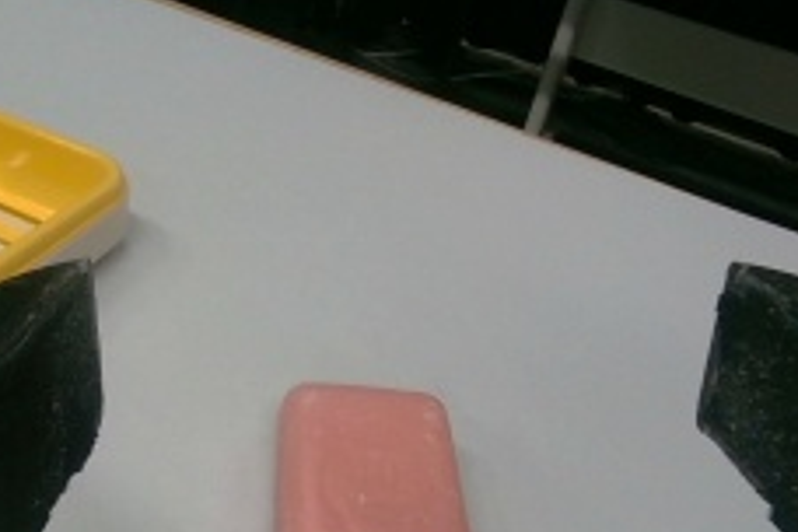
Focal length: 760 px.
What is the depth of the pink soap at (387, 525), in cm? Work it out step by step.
Actual size ≈ 5.2 cm
Edge pixels: (274, 525), (467, 525)
Size in the image = 467 - 274 = 193 px
Distance = focal length * actual size / size in the image = 760 * 5.2 / 193 = 20.5 cm
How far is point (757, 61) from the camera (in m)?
1.59
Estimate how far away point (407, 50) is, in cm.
217.2
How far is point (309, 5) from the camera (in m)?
2.16
